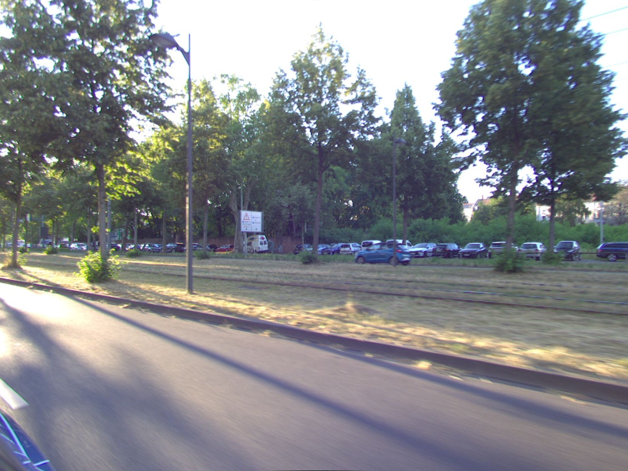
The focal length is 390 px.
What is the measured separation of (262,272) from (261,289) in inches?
251

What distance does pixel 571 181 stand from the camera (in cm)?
2311

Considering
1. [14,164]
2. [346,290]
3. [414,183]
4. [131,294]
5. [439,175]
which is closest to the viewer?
[131,294]

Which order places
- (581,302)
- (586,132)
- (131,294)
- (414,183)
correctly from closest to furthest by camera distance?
(581,302)
(131,294)
(586,132)
(414,183)

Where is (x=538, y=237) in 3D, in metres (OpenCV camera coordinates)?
(25.13, 0.24, 43.43)

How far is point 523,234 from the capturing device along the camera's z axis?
150 feet

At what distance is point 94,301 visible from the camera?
32.4 feet

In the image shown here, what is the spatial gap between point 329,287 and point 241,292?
2703 mm

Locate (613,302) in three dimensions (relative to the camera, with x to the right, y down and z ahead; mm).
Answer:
(6330, 1375, 8173)

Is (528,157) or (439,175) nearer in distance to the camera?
(528,157)

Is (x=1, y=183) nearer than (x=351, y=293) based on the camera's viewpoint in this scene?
No

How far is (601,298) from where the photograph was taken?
867 cm

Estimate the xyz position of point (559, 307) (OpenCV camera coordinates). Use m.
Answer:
(4.84, 1.38, 7.66)

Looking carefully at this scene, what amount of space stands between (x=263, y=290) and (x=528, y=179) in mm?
22482

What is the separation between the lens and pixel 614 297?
29.4 feet

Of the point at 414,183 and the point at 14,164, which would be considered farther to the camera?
the point at 414,183

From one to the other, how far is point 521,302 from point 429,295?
2.03 metres

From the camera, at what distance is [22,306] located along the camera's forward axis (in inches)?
369

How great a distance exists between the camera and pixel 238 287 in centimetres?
1219

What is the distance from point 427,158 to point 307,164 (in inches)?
403

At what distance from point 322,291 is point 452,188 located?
21.7m

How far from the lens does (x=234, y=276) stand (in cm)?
1576

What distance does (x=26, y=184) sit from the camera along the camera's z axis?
1881 centimetres
